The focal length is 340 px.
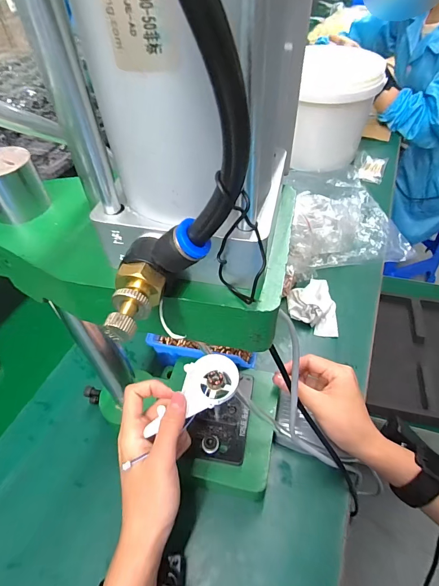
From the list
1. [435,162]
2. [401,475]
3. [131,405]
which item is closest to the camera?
[131,405]

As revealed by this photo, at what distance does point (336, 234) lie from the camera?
21.79 inches

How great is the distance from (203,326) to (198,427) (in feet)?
0.744

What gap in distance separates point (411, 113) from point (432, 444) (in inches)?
30.36

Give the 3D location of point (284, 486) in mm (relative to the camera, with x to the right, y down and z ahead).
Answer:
(68, 204, 355)

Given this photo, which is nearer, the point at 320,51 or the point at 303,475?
the point at 303,475

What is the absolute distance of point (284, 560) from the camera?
12.62 inches

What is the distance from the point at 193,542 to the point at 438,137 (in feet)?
3.277

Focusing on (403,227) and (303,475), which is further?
(403,227)

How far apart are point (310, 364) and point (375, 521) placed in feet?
2.779

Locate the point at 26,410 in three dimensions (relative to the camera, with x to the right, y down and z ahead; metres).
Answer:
(-0.237, 0.145, 0.415)

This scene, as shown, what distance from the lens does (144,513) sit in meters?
0.242

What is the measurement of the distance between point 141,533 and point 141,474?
0.124 ft

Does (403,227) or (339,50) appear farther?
(403,227)

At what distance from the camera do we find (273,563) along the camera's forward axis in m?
0.319

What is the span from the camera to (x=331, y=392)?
1.124ft

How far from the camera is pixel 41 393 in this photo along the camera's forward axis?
16.86 inches

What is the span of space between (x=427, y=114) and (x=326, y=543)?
3.094ft

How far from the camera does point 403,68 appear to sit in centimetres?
98.3

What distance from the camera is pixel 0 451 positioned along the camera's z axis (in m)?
0.388

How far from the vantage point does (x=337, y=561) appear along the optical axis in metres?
0.315

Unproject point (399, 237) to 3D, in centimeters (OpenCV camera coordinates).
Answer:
(32.3, -9.9, 60.7)

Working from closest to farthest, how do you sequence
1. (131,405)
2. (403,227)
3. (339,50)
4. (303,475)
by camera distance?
(131,405), (303,475), (339,50), (403,227)
